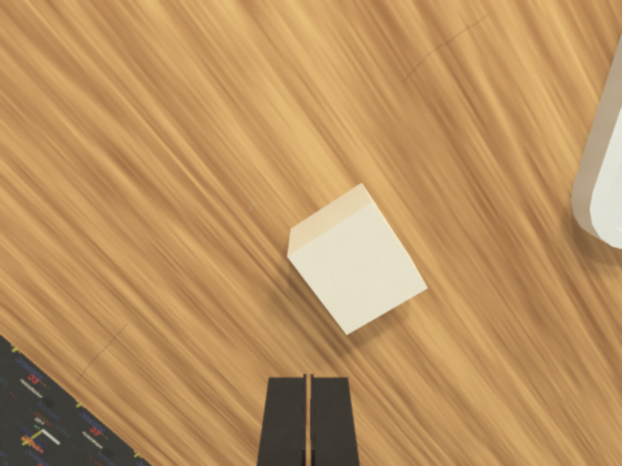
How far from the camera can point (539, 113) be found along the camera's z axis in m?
0.180

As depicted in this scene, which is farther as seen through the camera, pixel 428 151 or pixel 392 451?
pixel 392 451

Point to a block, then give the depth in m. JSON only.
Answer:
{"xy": [354, 260], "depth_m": 0.166}

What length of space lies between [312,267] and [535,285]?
115mm

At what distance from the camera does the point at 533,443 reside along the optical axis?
0.239m

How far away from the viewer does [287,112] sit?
179 millimetres

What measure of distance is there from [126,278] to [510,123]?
186 mm

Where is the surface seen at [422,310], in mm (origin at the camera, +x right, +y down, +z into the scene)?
(55, 38, 211)

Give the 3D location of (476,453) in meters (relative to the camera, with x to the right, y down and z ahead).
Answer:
(0.093, 0.125, 0.242)

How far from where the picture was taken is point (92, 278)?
0.205 metres

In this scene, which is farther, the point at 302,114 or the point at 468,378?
the point at 468,378

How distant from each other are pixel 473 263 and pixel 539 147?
0.192 feet

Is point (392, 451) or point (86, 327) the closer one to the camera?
point (86, 327)

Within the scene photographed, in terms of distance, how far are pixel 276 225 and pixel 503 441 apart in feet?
0.579

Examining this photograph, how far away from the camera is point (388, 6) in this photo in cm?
16.6

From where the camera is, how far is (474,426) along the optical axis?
235 millimetres

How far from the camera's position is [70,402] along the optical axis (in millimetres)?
1292

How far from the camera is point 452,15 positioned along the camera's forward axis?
0.167m
